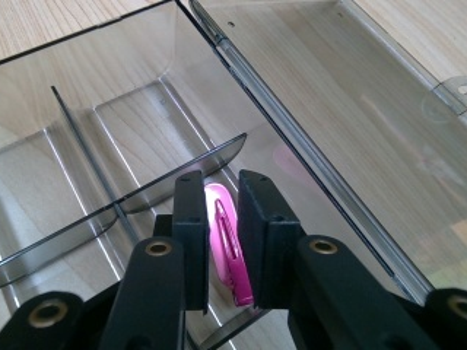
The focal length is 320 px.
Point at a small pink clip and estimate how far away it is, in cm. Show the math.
Location: (221, 207)
Endpoints: (214, 184), (238, 304)
Size in pixels = sqrt((238 - 214)^2 + (304 - 184)^2) = 122 px
Real size ≈ 5.0 cm
Distance from the camera = focal length * real size / size in pixels = 320 * 5.0 / 122 = 13.1 cm
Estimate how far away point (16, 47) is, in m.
0.17
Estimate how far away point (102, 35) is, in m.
0.13
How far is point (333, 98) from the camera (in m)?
0.17
